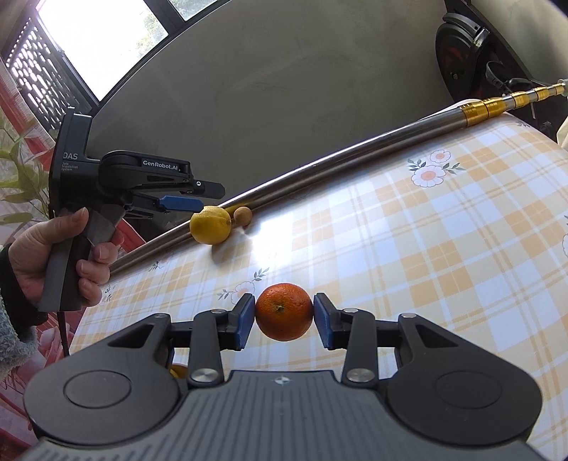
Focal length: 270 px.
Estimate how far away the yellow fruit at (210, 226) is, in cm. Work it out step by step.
Physical size ≈ 5.4 cm
Endpoints: (210, 205), (210, 244)
Size in pixels = 244 - 205 = 39 px
Depth = focal length * physical size / size in pixels = 270 * 5.4 / 39 = 37.4 cm
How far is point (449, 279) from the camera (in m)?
0.17
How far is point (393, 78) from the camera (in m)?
1.05
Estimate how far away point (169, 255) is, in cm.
44.5
